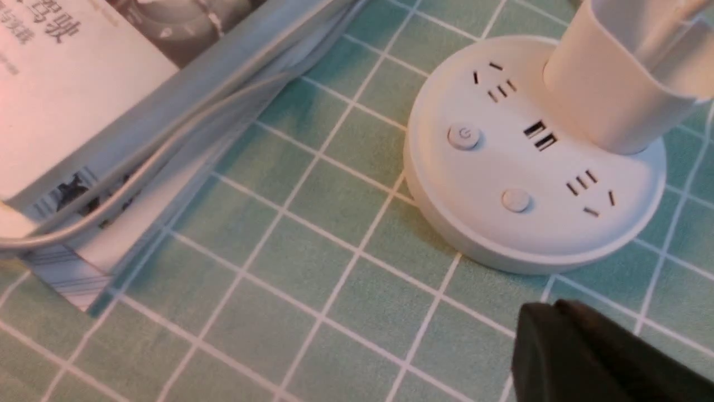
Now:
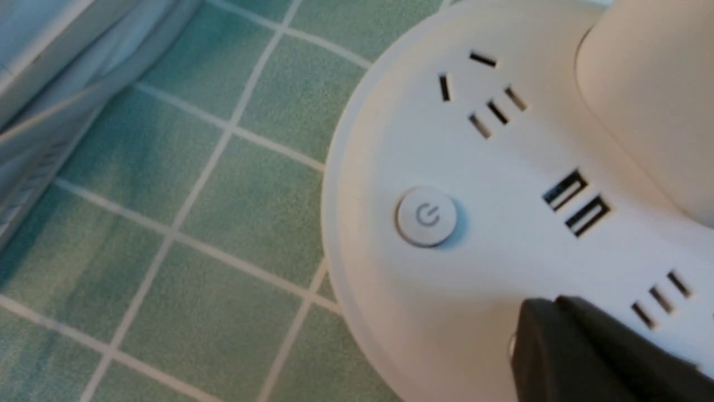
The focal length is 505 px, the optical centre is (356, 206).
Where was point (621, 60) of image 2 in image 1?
[560, 63]
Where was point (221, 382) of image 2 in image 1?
[342, 231]
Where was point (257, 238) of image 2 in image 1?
[365, 159]
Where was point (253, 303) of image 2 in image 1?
[362, 192]
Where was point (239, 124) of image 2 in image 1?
[357, 101]
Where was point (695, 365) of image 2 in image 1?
[601, 216]
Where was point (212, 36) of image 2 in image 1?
[345, 56]
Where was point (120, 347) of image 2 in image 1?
[288, 208]
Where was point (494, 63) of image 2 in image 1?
[501, 68]
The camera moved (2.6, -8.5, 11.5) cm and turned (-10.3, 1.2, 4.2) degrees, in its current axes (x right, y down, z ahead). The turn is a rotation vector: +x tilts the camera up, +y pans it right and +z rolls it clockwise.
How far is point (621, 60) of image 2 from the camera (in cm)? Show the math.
Match in image 1: (560, 63)
Lens distortion: small
With the camera's turn undone = (560, 63) rotated by (10.3, -1.2, -4.2) degrees = (547, -55)
Disparity in y = -55 - 60 = -115 px
Pixels from centre = -55 - 206 = -261 px
Depth = (focal length · move down - pixels from centre · move ahead) / disparity = (505 · (-8.5) - (-261) · 11.5) / (-115) = (-4292.5 - (-3001.5)) / (-115) = -1291 / (-115) = 11.2 cm
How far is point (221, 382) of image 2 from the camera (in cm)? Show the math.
Match in image 1: (342, 231)
Lens distortion: small
With the camera's turn undone = (342, 231) rotated by (10.3, -1.2, -4.2) degrees = (330, 141)
Disparity in y = 141 - 382 = -241 px
Pixels from centre = 141 - 206 = -65 px
Depth = (focal length · move down - pixels from centre · move ahead) / disparity = (505 · (-8.5) - (-65) · 11.5) / (-241) = (-4292.5 - (-747.5)) / (-241) = -3545 / (-241) = 14.7 cm
